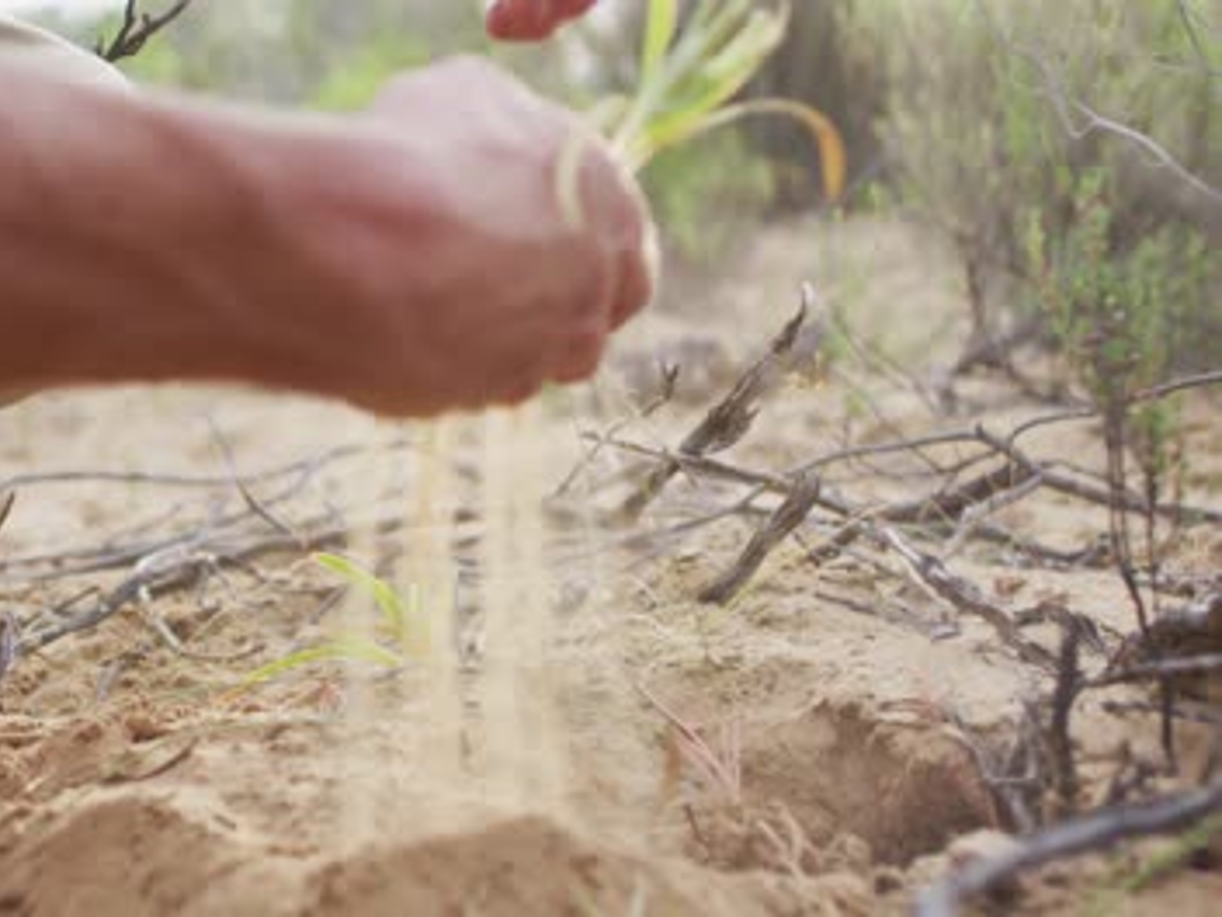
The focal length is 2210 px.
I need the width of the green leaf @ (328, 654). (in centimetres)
It's about 0.6 centimetres across.
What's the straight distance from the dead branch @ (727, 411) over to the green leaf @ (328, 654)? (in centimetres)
Somewhere around 22.9 centimetres.
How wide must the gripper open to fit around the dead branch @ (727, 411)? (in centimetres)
Probably around 1.7 centimetres.
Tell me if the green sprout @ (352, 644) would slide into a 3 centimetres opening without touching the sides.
Nope
